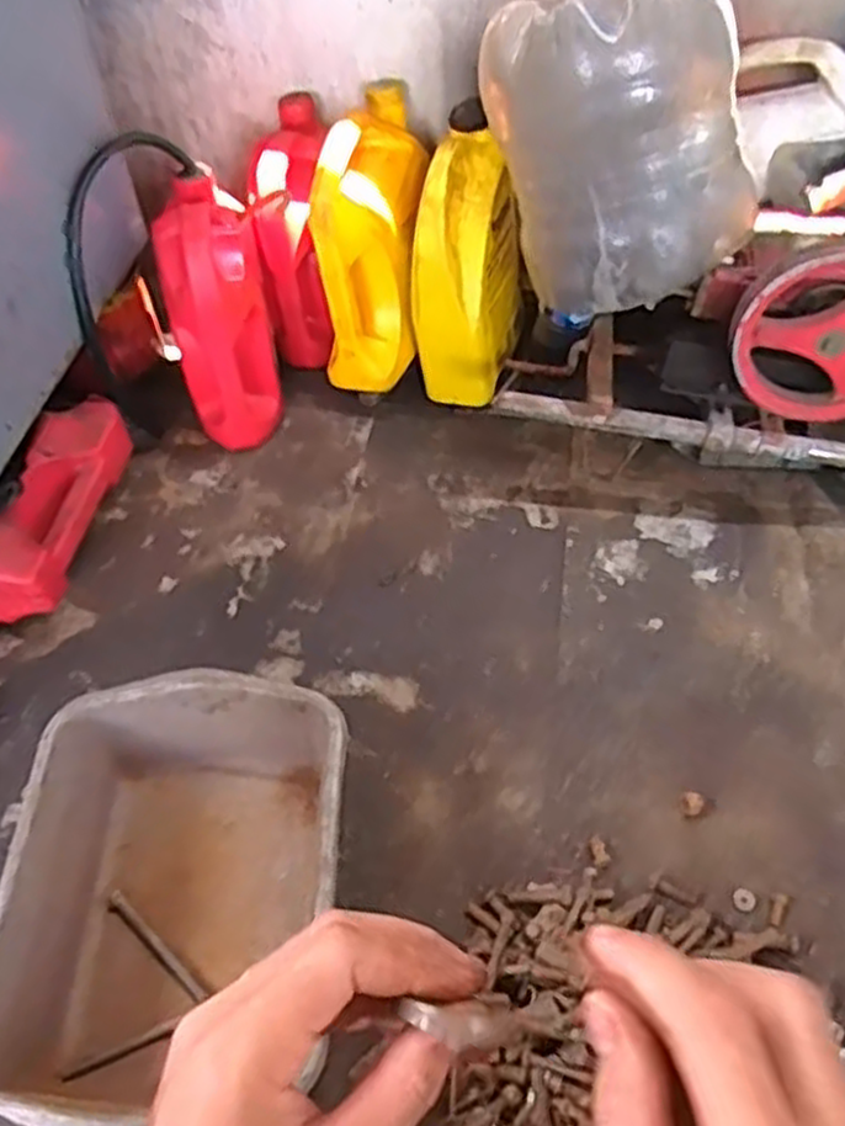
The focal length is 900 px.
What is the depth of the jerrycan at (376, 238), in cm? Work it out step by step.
Edge pixels: (378, 80), (356, 392)
Actual size ≈ 38.8 cm
Size in the image = √((378 − 356)² + (392 − 80)²) = 313 px
Depth = focal length × actual size / size in the image = 900 × 38.8 / 313 = 111.6 cm
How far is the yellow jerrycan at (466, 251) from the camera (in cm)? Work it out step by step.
Edge pixels: (461, 103), (474, 408)
Actual size ≈ 38.5 cm
Size in the image = √((474 − 461)² + (408 − 103)²) = 305 px
Depth = focal length × actual size / size in the image = 900 × 38.5 / 305 = 113.6 cm
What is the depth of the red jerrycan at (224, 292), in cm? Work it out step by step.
Edge pixels: (190, 176), (245, 451)
Actual size ≈ 34.4 cm
Size in the image = √((245 − 190)² + (451 − 176)²) = 280 px
Depth = focal length × actual size / size in the image = 900 × 34.4 / 280 = 110.6 cm
